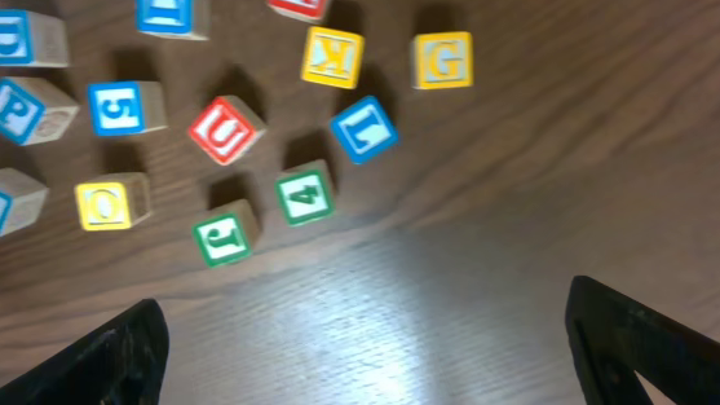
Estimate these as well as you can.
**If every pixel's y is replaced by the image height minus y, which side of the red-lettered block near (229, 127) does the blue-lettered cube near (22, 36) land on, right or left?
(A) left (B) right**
(A)

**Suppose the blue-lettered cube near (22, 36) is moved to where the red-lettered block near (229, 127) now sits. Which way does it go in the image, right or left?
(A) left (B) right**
(B)

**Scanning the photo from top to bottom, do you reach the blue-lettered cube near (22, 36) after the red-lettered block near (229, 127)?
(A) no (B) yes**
(A)

